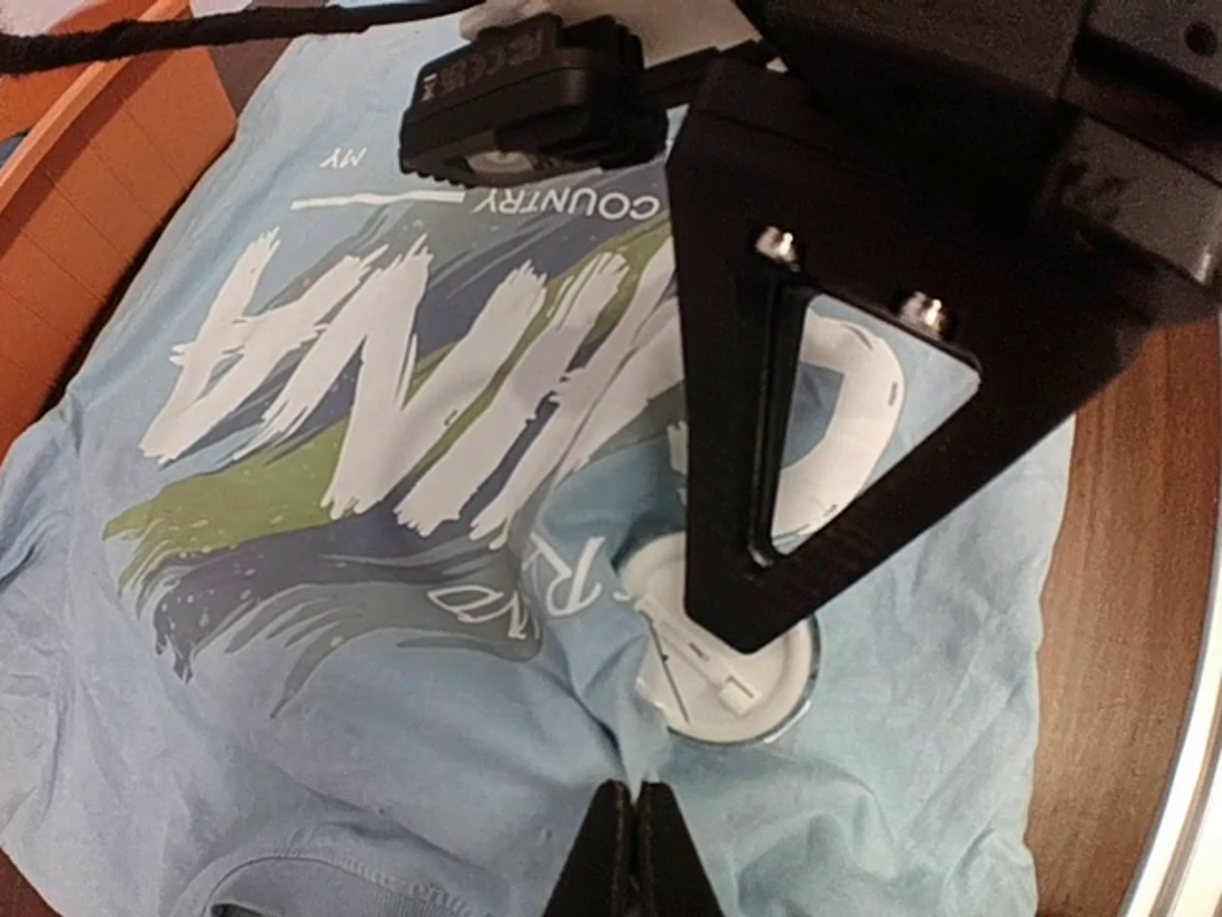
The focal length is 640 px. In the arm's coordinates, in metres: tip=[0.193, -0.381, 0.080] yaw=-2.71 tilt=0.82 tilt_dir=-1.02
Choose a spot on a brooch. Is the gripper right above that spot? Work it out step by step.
Brooch: at (745, 700)
Spot straight below the gripper: (666, 779)
Error right in the picture ≈ 0.018 m
Error up in the picture ≈ 0.018 m
Picture right, in the arm's axes = (cos(yaw), sin(yaw)) = (cos(-2.71), sin(-2.71)) = (-0.908, -0.418)
Picture up, in the arm's axes = (-sin(yaw), cos(yaw)) = (0.418, -0.908)
Move = error right × picture right + error up × picture up = 0.018 × (-0.908, -0.418) + 0.018 × (0.418, -0.908) = (-0.009, -0.024) m
Goal = tip + move = (0.193, -0.381) + (-0.009, -0.024) = (0.184, -0.405) m
Length of the move = √((-0.009)² + (-0.024)²) = 0.026 m
Lined up (within 0.02 m)? 0.026 ≥ 0.02, so no
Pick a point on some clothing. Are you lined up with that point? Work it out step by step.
Clothing: at (327, 726)
Spot straight below the gripper: (666, 779)
Error right in the picture ≈ -0.082 m
Error up in the picture ≈ 0.009 m
Picture right, in the arm's axes = (cos(yaw), sin(yaw)) = (cos(-2.71), sin(-2.71)) = (-0.908, -0.418)
Picture up, in the arm's axes = (-sin(yaw), cos(yaw)) = (0.418, -0.908)
Move = error right × picture right + error up × picture up = -0.082 × (-0.908, -0.418) + 0.009 × (0.418, -0.908) = (0.078, 0.026) m
Goal = tip + move = (0.193, -0.381) + (0.078, 0.026) = (0.271, -0.355) m
Length of the move = √(0.078² + 0.026²) = 0.082 m
Lined up (within 0.02 m)? 0.082 ≥ 0.02, so no
